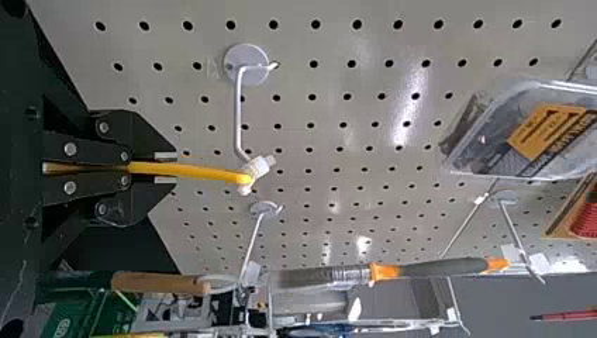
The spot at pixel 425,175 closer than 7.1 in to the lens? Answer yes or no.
No.

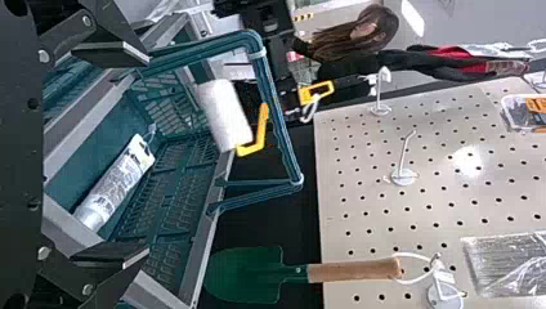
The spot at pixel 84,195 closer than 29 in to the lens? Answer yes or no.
Yes.

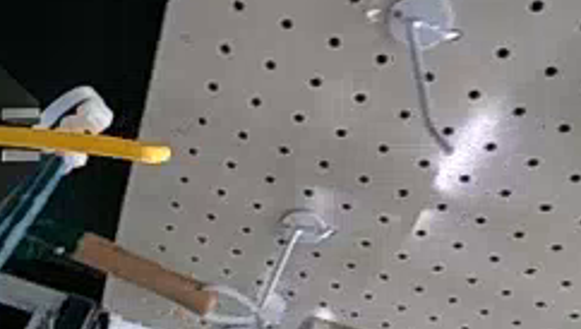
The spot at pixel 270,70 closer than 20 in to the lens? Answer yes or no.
Yes.

